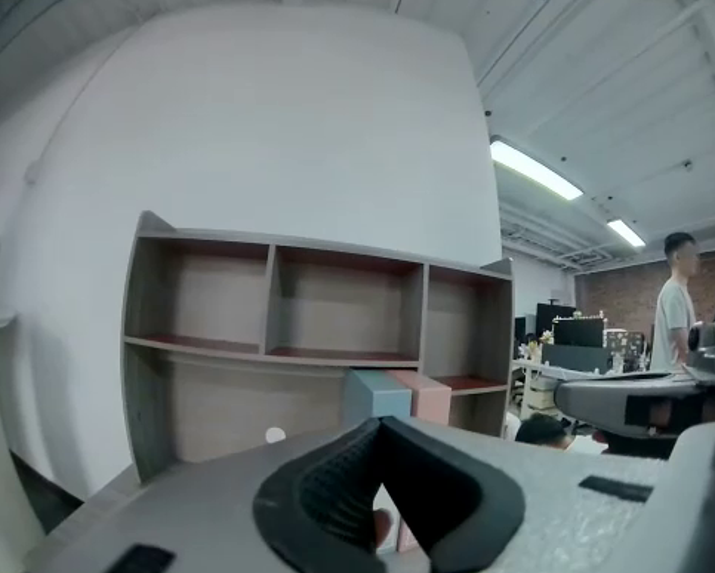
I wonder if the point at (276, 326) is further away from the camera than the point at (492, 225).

No.

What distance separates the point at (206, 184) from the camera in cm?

54.9 centimetres.

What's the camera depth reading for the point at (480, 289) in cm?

61.9 centimetres.

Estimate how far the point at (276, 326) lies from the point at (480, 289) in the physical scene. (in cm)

57.4 centimetres.

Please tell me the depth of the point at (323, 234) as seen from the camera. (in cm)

57.9 centimetres.

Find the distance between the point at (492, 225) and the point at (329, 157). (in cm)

57.1 centimetres.

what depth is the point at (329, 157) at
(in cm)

61.9 centimetres.

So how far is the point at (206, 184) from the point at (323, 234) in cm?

37.0 centimetres.

